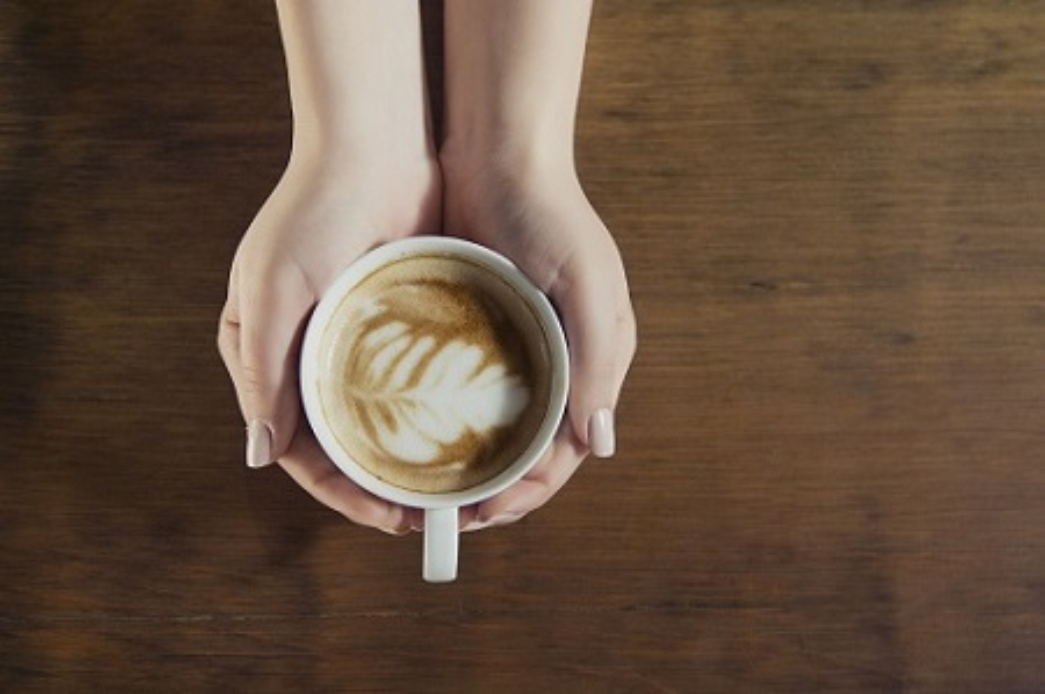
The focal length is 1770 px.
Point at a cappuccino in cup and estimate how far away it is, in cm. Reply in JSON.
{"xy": [435, 379], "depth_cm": 60.8}
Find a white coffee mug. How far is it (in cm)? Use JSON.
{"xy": [435, 500], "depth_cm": 60.0}
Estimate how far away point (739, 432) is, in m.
0.693
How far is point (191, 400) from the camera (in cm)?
69.3
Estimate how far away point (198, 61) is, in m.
0.702
